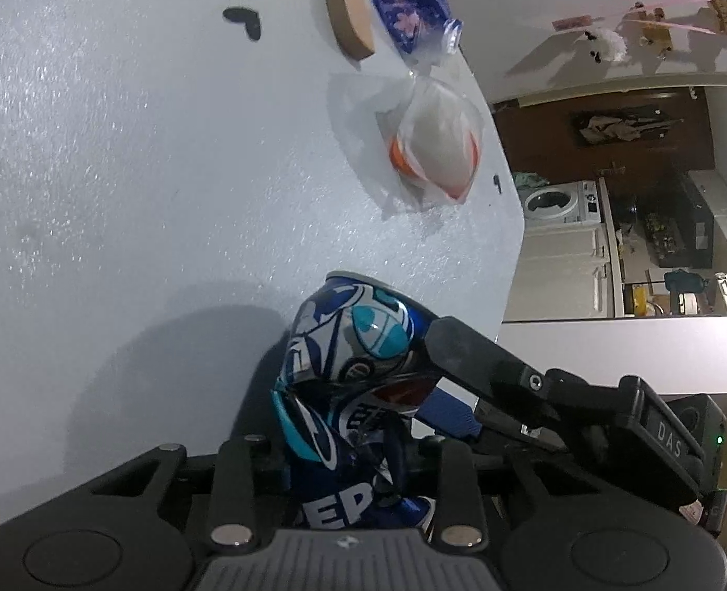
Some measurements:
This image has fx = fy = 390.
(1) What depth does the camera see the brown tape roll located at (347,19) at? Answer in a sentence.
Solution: Looking through the camera, the brown tape roll located at (347,19) is about 20.9 cm away.
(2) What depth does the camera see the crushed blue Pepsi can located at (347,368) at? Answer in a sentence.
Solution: Looking through the camera, the crushed blue Pepsi can located at (347,368) is about 11.0 cm away.
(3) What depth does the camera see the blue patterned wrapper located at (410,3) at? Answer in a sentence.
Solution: Looking through the camera, the blue patterned wrapper located at (410,3) is about 27.0 cm away.
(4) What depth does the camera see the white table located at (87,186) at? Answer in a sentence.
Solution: Looking through the camera, the white table located at (87,186) is about 10.2 cm away.
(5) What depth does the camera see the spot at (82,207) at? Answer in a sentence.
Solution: Looking through the camera, the spot at (82,207) is about 10.1 cm away.
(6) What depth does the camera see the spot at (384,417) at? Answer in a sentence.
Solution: Looking through the camera, the spot at (384,417) is about 11.9 cm away.
